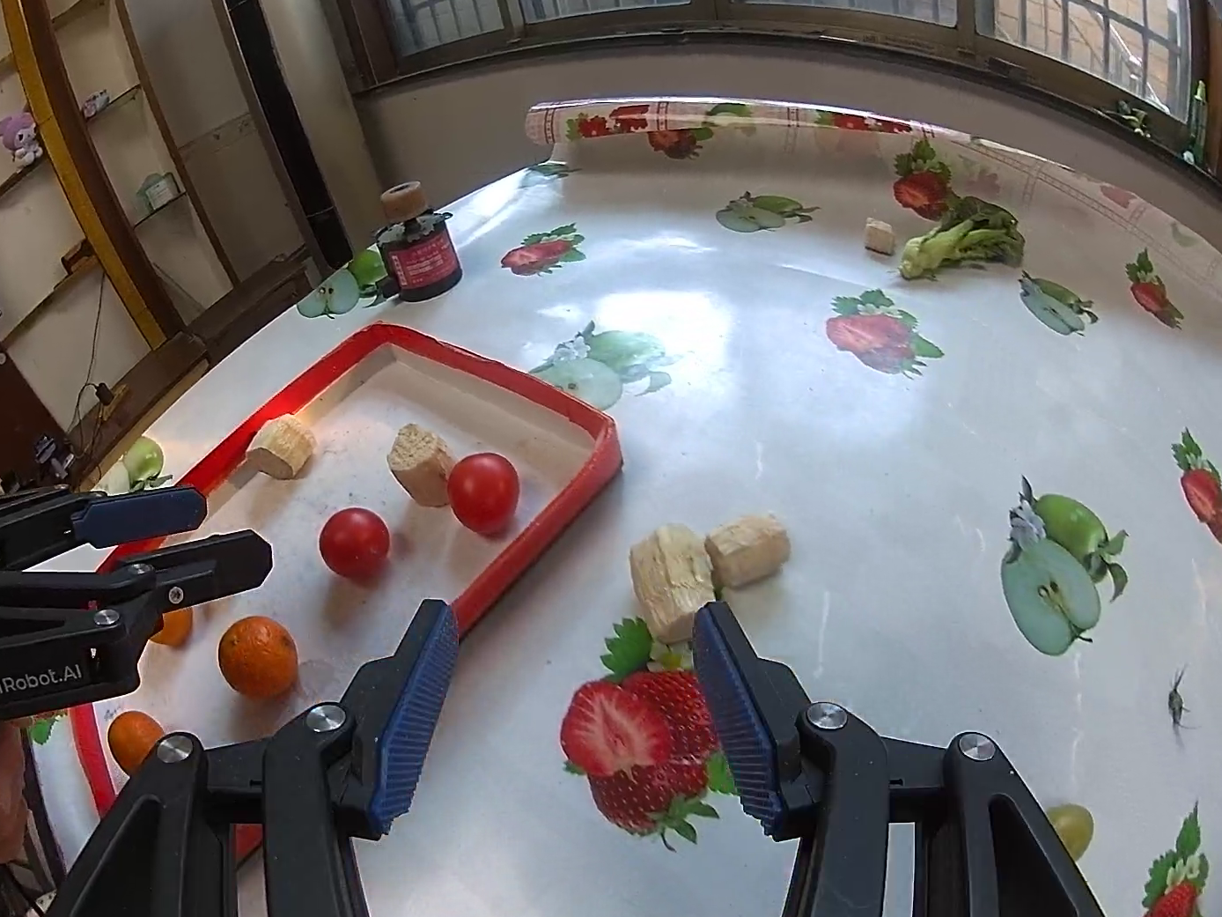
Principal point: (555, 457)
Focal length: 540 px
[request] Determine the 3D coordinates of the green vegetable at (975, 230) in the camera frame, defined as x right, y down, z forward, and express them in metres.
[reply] (0.326, -0.195, 0.314)
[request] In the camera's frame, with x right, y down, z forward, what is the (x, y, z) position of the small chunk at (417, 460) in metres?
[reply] (-0.068, -0.006, 0.232)
